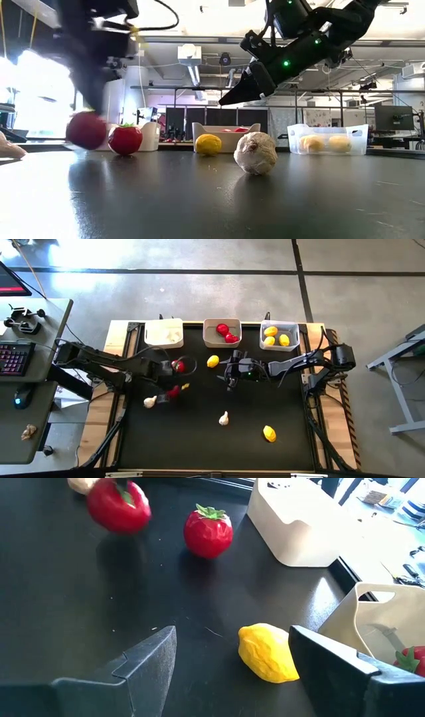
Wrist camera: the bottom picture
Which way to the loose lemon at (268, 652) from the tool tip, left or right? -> right
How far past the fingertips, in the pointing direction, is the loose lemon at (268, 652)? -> 67 millimeters
